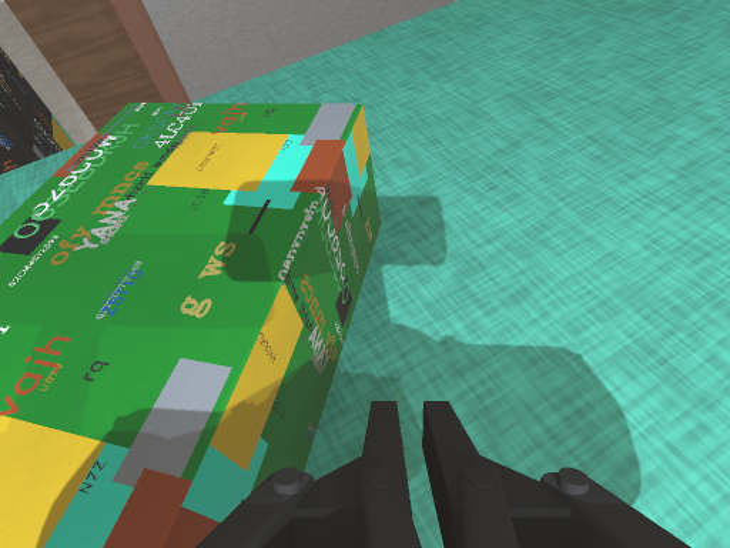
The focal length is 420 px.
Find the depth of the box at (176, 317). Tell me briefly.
Maybe 12.4 centimetres.
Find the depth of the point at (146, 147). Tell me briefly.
Maybe 18.7 centimetres.
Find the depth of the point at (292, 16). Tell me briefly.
Maybe 108.2 centimetres.
